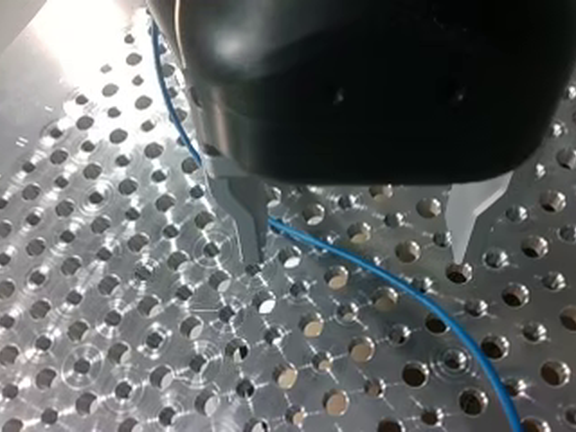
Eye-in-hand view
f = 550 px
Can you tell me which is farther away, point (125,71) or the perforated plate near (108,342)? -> It's point (125,71).
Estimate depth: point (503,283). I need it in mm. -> Estimated at 186 mm.
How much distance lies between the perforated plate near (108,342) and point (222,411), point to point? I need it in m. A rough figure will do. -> It comes to 0.05 m.
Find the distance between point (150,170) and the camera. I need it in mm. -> Maybe 238 mm.
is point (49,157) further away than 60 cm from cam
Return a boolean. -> False
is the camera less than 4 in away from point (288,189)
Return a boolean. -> False
